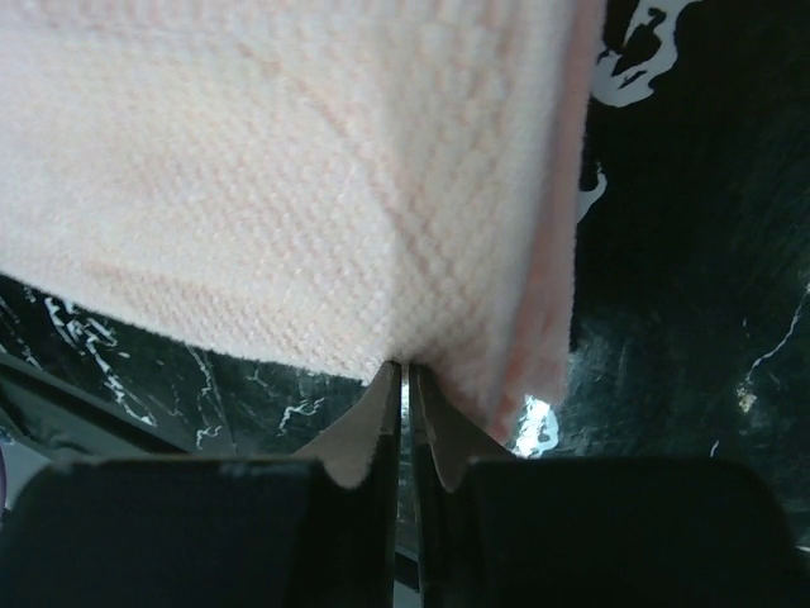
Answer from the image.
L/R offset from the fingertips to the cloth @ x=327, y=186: Left by 0.7 inches.
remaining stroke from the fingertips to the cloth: 0.6 inches.
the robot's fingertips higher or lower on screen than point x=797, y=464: Higher.
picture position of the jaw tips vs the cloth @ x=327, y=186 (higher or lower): Lower.
